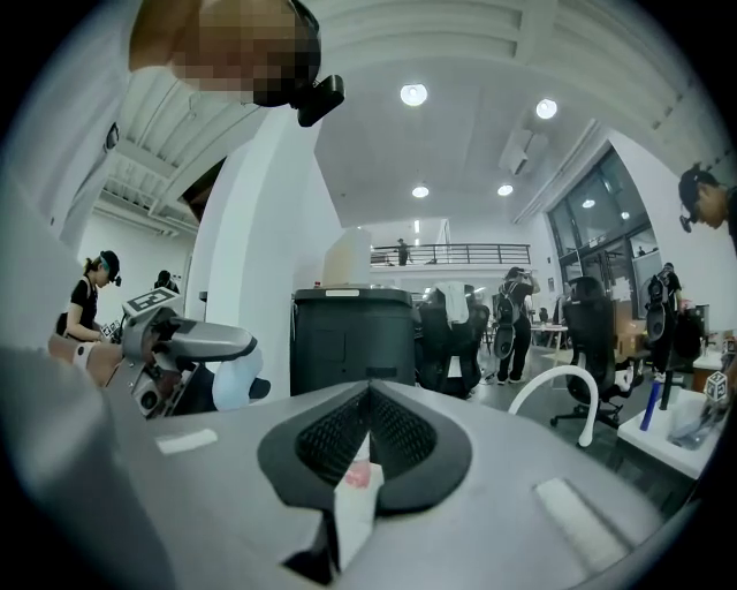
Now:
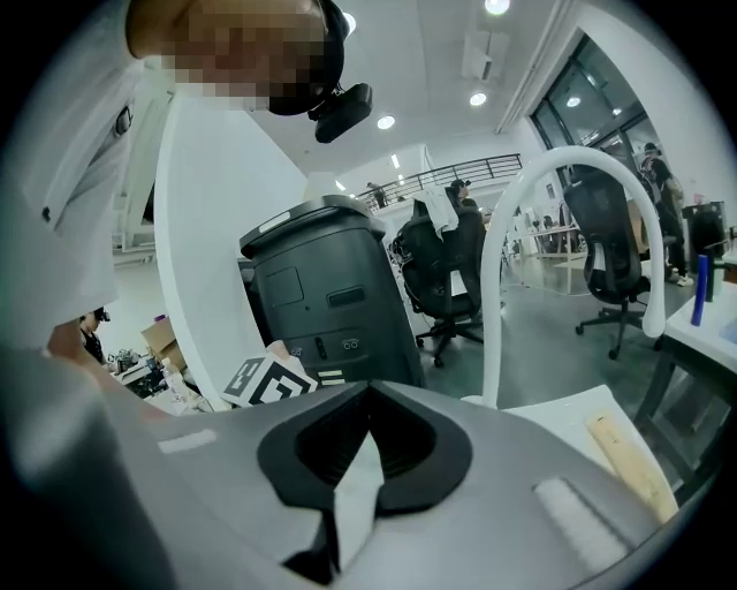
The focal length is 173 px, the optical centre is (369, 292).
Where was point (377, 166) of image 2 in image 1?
[399, 226]
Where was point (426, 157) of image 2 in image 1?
[445, 230]
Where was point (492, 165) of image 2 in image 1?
[502, 251]
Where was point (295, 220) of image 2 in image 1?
[358, 297]
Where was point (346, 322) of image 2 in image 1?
hidden
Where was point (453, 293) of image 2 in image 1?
[449, 374]
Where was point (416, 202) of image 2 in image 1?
[437, 291]
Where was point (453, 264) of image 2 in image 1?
[455, 350]
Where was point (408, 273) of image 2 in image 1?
[415, 346]
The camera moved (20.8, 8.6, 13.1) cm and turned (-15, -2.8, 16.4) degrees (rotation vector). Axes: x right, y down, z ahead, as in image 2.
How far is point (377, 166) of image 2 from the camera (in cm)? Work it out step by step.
Same point in image 1: (399, 226)
Lens distortion: too large to triangulate
Estimated depth ≈ 526.3 cm
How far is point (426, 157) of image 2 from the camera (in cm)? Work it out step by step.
Same point in image 1: (445, 230)
Lens distortion: too large to triangulate
Estimated depth ≈ 476.2 cm
